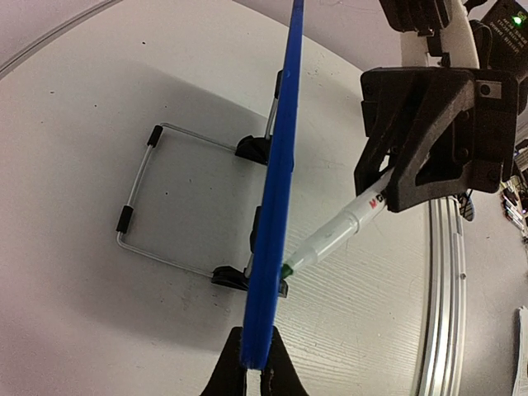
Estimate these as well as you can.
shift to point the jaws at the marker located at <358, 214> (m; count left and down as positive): -0.034, -0.041
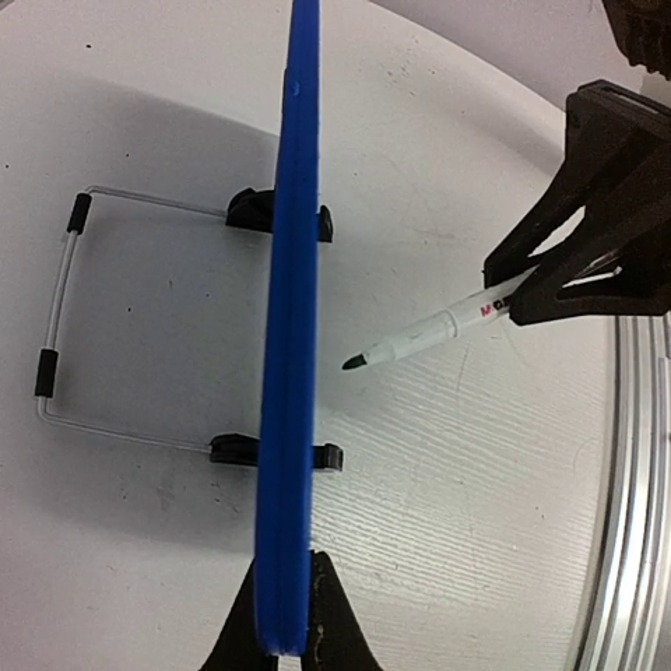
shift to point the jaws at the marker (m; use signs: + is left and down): -0.057, -0.034
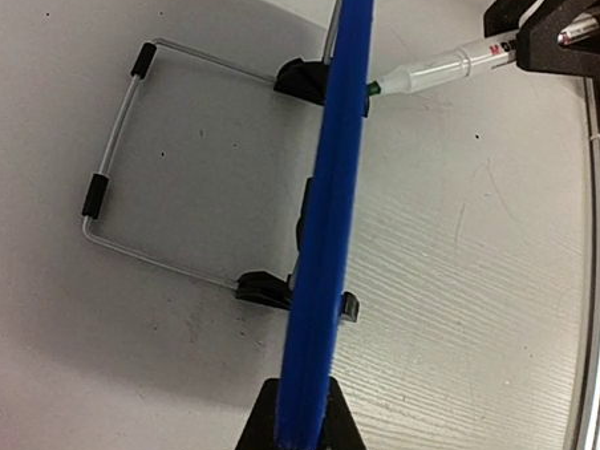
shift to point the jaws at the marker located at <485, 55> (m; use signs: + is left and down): -0.054, -0.062
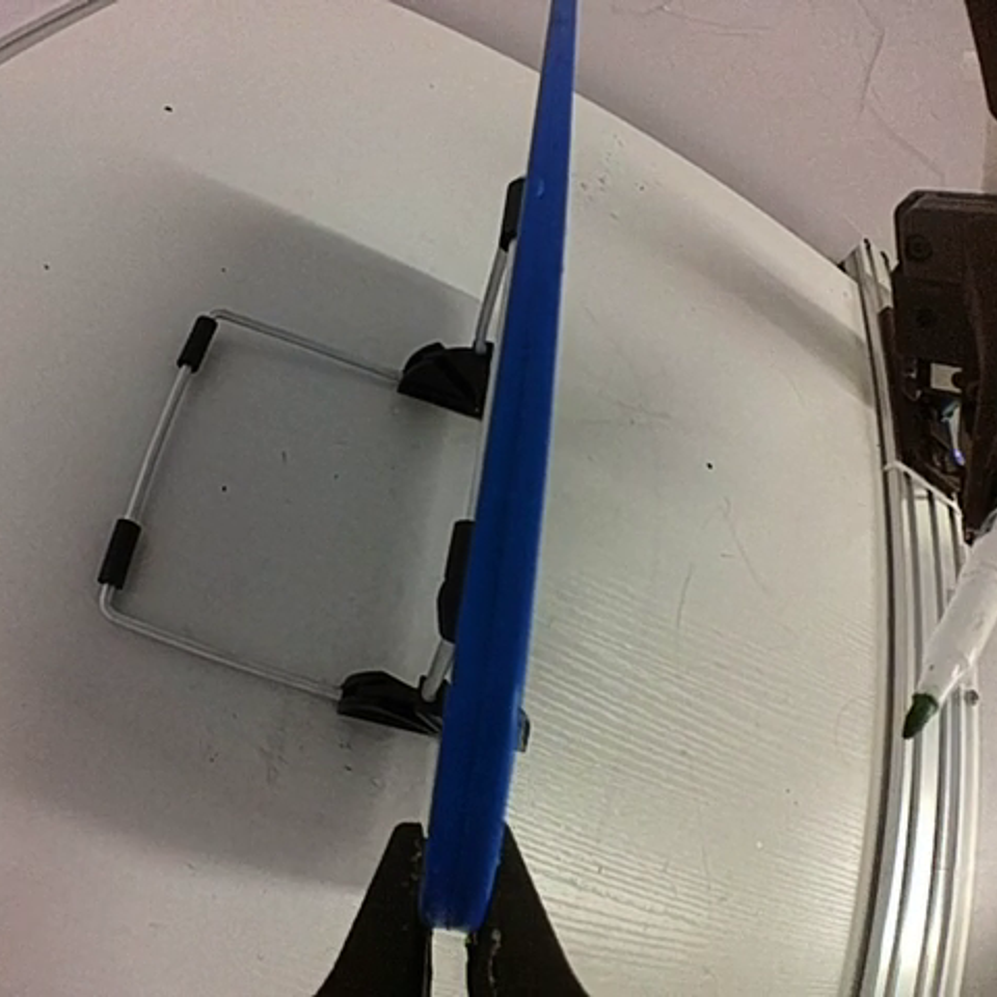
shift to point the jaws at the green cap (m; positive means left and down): -0.064, -0.025
